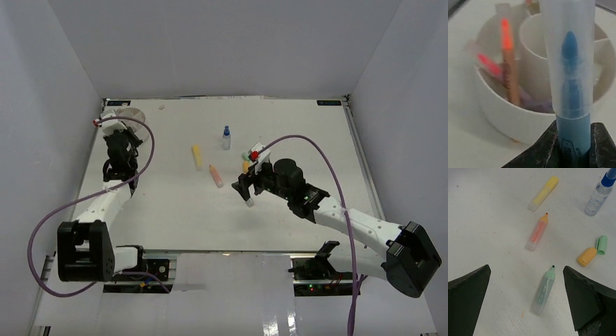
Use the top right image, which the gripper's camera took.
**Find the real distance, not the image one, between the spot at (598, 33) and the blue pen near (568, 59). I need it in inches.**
About 11.1 inches

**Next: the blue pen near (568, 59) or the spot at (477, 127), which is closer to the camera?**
The blue pen near (568, 59)

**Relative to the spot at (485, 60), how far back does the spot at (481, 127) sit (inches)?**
About 2.9 inches

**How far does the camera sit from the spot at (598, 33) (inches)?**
About 13.9 inches

